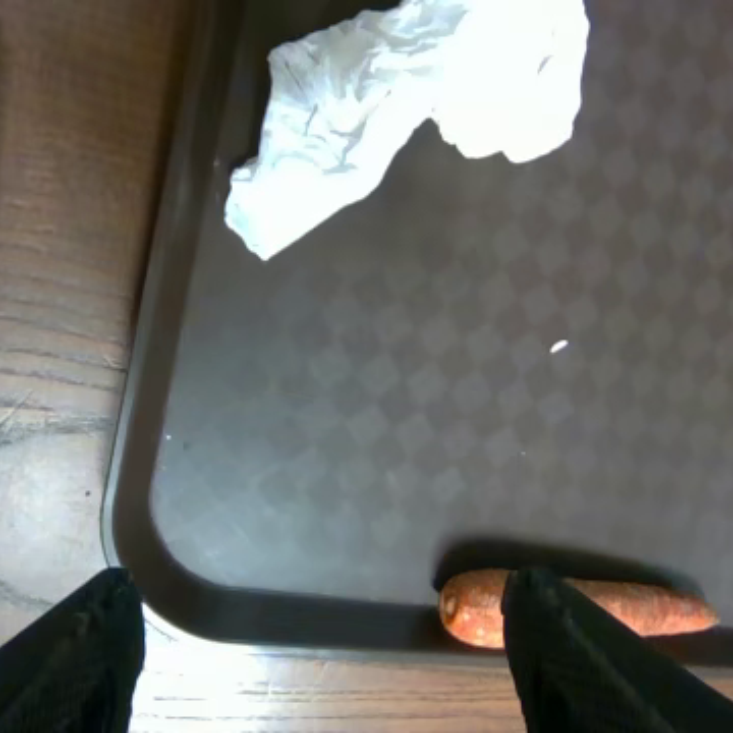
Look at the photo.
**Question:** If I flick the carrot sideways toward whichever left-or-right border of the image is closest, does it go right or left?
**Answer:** right

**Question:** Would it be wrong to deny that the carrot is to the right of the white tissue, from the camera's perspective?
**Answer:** yes

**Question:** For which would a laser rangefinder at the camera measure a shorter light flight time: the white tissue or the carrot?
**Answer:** the white tissue

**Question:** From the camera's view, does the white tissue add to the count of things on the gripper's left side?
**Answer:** no

